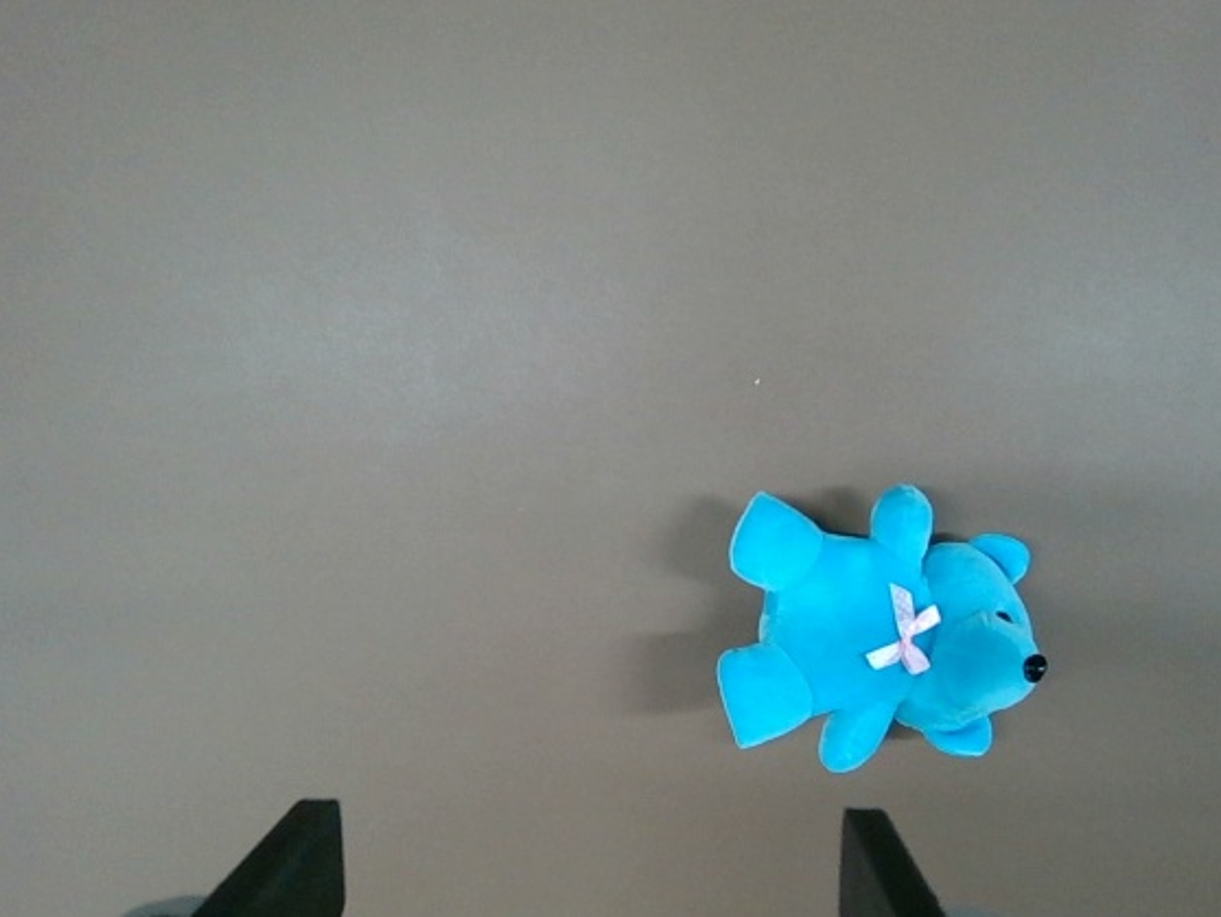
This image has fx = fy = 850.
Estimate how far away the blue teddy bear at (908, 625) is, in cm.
51.2
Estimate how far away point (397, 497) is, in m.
0.55
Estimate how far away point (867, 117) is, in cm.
50.0
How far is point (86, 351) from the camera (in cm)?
54.3
